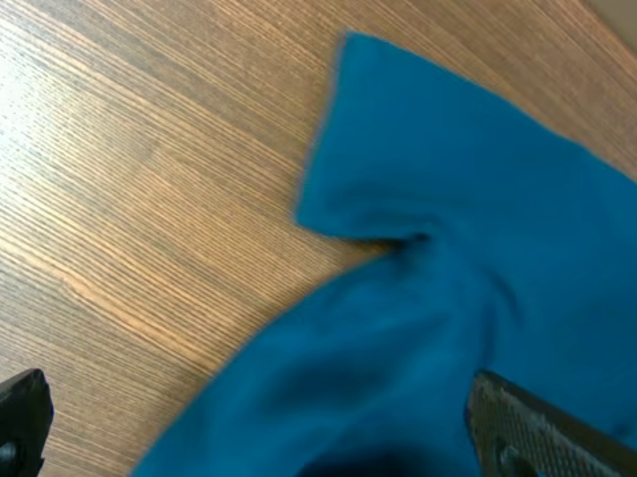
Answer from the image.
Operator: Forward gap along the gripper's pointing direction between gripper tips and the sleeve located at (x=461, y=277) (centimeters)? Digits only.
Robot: 18.1
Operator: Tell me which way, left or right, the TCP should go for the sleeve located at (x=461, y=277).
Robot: right
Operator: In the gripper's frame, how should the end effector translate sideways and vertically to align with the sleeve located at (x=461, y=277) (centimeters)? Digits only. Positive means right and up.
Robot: [13.6, -8.0]
